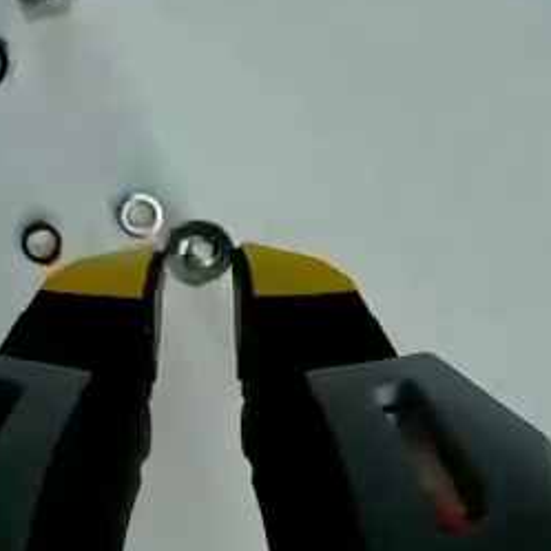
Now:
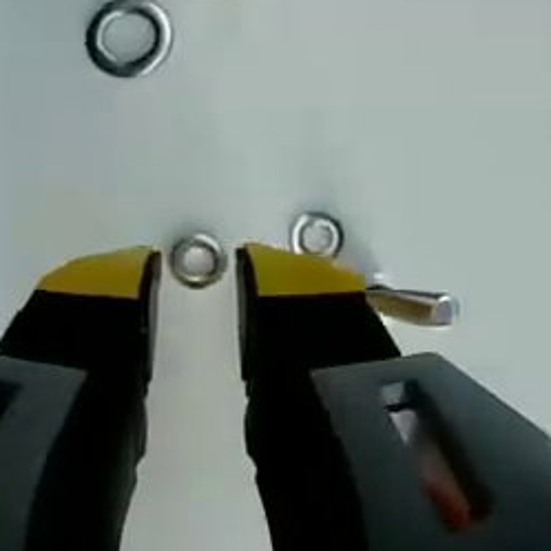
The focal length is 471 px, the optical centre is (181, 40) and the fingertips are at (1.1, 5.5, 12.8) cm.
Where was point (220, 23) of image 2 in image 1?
[52, 47]
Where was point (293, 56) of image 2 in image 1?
[113, 66]
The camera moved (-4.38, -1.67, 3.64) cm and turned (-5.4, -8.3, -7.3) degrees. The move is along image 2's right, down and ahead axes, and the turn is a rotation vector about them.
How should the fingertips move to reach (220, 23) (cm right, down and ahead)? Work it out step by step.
In image 1: (52, 47)
Lens distortion: small
Corrected for the turn = (52, 47) rotated by (5.4, 8.3, 7.3) degrees = (125, -9)
Parallax in x = 125 − 220 = -95 px
Pixels from centre = 125 − 181 = -56 px
Depth = (focal length × move right − pixels from centre × move ahead) / parallax = (471 × (-4.38) − (-56) × 3.64) / (-95) = (-2062.98 − (-203.84)) / (-95) = -1859.14 / (-95) = 19.6 cm
Right of the camera = (x − centre x) × depth / focal length = (220 − 181) × 19.6 / 471 = 1.6 cm
Down from the camera = (y − centre y) × depth / focal length = (23 − 40) × 19.6 / 471 = -0.7 cm
Offset = (right, down, depth) − fingertips = (1.6, -0.7, 19.6) − (1.1, 5.5, 12.8) = (0.5, -6.2, 6.8) cm
If I closed now, would that point be between the fingertips? no
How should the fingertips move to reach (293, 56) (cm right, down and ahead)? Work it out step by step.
In image 1: (113, 66)
Lens distortion: small
Corrected for the turn = (113, 66) rotated by (5.4, 8.3, 7.3) degrees = (182, 17)
Parallax in x = 182 − 293 = -111 px
Pixels from centre = 182 − 181 = 1 px
Depth = (focal length × move right − pixels from centre × move ahead) / parallax = (471 × (-4.38) − 1 × 3.64) / (-111) = (-2062.98 − 3.64) / (-111) = -2066.62 / (-111) = 18.6 cm
Right of the camera = (x − centre x) × depth / focal length = (293 − 181) × 18.6 / 471 = 4.4 cm
Down from the camera = (y − centre y) × depth / focal length = (56 − 40) × 18.6 / 471 = 0.6 cm
Offset = (right, down, depth) − fingertips = (4.4, 0.6, 18.6) − (1.1, 5.5, 12.8) = (3.3, -4.9, 5.8) cm
If I closed now, would that point be between the fingertips? no
